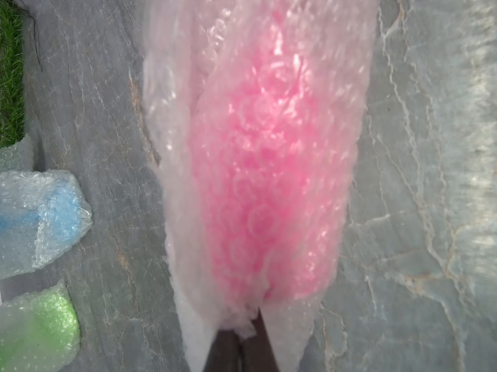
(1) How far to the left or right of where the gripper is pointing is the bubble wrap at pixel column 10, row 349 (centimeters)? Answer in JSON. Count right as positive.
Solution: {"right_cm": -23.9}
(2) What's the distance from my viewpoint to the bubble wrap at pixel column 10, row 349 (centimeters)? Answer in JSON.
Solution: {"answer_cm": 24.1}
